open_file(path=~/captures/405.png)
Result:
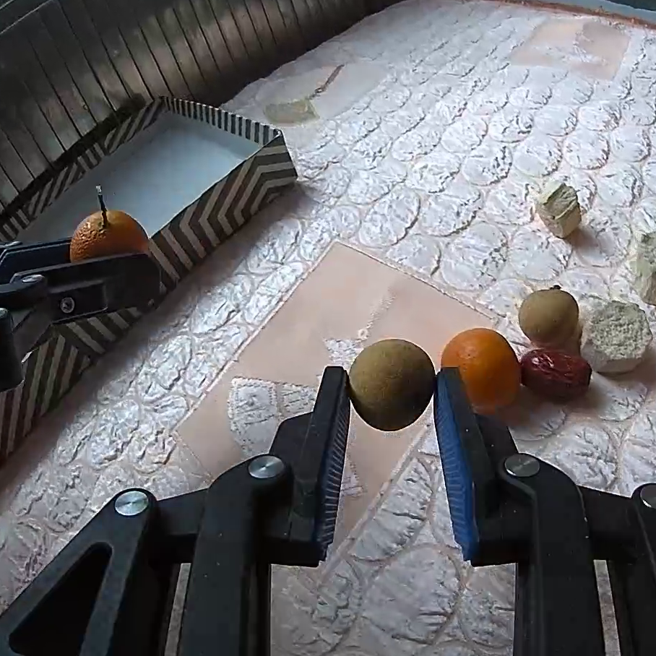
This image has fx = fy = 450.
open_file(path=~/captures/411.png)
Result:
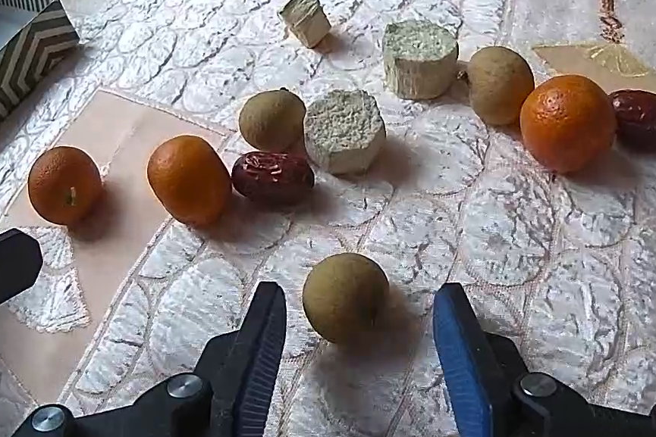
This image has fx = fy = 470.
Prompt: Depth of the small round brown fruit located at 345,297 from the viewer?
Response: Looks like 0.118 m.

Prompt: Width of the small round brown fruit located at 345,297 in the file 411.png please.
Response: I'd say 0.022 m.

